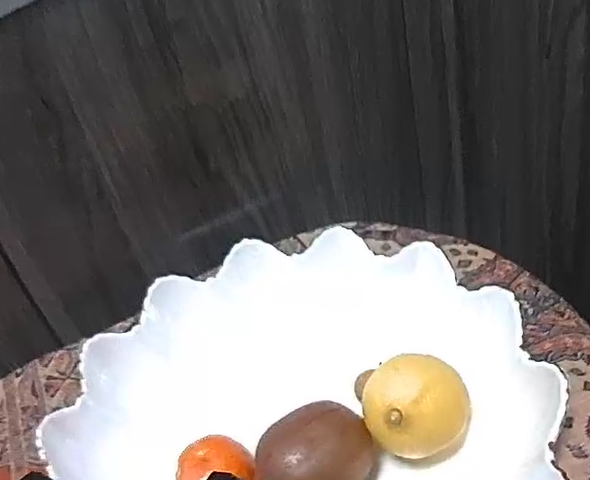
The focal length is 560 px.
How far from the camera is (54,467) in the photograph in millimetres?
280

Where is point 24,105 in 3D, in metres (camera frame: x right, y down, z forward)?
(-0.221, -0.109, 0.400)

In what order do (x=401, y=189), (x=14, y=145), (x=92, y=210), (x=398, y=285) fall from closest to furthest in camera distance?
(x=398, y=285)
(x=14, y=145)
(x=92, y=210)
(x=401, y=189)

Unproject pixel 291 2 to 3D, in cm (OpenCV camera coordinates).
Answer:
(-1.3, -19.6, 43.7)

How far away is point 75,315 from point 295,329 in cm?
25.7

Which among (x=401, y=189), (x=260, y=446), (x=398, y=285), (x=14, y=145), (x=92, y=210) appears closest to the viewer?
(x=260, y=446)

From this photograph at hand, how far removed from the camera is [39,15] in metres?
0.371

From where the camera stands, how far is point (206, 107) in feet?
1.505

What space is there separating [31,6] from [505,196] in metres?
0.449

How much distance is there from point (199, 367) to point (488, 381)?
7.20 inches

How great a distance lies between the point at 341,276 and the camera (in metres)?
0.355

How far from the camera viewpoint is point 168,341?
0.356 metres

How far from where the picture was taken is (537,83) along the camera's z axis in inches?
15.39

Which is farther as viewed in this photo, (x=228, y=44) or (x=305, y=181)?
(x=305, y=181)

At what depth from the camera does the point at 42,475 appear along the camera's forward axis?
0.492 ft

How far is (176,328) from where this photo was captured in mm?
360

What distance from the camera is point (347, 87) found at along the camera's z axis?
19.41 inches

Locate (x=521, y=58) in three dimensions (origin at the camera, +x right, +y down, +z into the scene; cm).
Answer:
(16.8, -14.8, 39.9)

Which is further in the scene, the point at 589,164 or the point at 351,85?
the point at 351,85

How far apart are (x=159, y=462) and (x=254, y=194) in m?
0.265

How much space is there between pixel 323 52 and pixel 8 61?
264 mm

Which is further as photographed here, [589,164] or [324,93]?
[324,93]

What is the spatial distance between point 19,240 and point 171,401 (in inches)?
8.78
